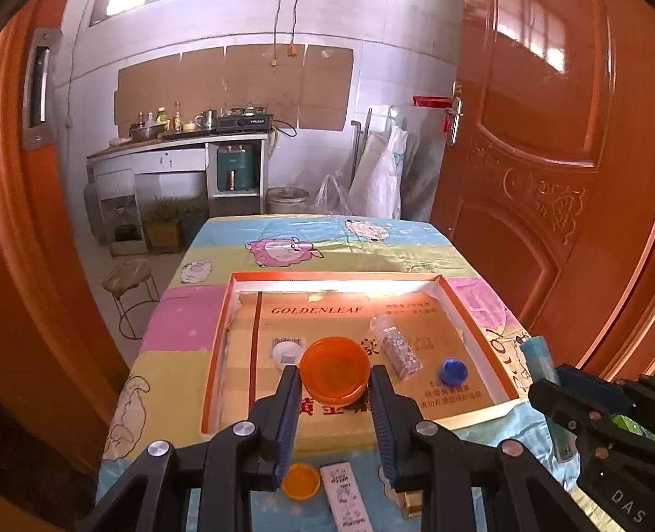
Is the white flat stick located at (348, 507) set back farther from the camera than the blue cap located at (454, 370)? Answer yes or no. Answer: No
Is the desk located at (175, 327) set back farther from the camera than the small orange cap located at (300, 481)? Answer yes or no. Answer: Yes
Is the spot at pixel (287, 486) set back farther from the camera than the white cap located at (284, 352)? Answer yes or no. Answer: No
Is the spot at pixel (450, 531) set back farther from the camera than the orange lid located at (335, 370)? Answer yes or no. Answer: No
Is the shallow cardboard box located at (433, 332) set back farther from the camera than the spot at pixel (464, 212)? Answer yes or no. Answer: No
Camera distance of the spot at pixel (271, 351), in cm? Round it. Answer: It's 29 cm away.
